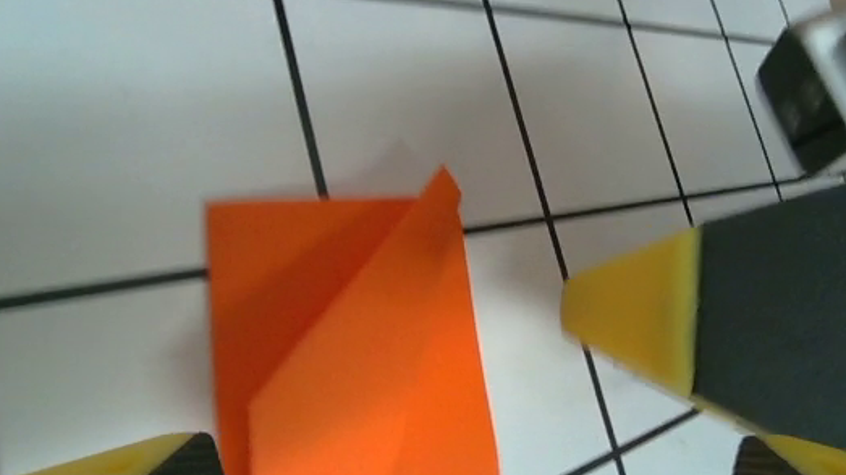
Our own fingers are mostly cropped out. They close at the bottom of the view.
In order to align with the orange-red paper sheet at pixel (358, 445), should the arm translate left or right? left
Quick check: fingertips to the orange-red paper sheet at pixel (358, 445), along the approach axis, how far? In inches, please. Number only. 3.1
